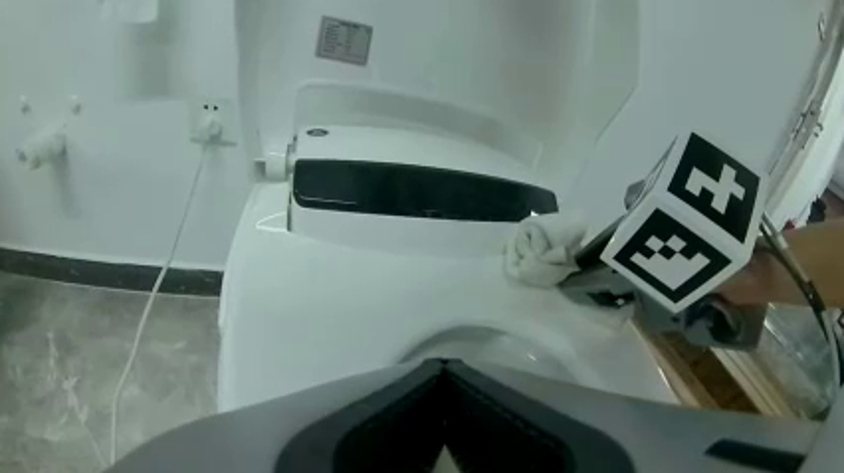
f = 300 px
- the cloth located at (543, 244) z distance from camera (m): 0.29
- the toilet located at (428, 107) z distance from camera (m): 0.31
- d(the cloth located at (543, 244), the toilet located at (428, 107)) (m): 0.19
- width across the cloth located at (543, 244) (m): 0.07
